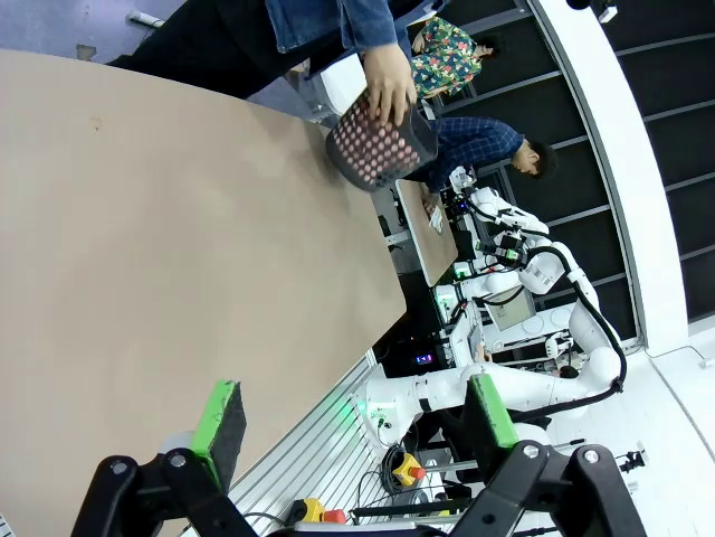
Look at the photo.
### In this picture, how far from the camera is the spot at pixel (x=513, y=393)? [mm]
Measured from the camera, the spot at pixel (x=513, y=393) is 860 millimetres away.

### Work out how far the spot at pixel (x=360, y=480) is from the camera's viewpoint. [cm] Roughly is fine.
The estimated depth of the spot at pixel (x=360, y=480) from the camera is 101 centimetres.

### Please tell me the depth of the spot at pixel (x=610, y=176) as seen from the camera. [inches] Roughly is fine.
The estimated depth of the spot at pixel (x=610, y=176) from the camera is 143 inches.

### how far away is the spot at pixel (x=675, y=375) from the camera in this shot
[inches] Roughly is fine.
In this image, the depth of the spot at pixel (x=675, y=375) is roughly 118 inches.

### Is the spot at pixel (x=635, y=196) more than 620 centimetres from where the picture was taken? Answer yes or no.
no

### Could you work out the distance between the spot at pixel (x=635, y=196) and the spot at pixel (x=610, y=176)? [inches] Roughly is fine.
distance from the spot at pixel (x=635, y=196) to the spot at pixel (x=610, y=176) is roughly 14 inches

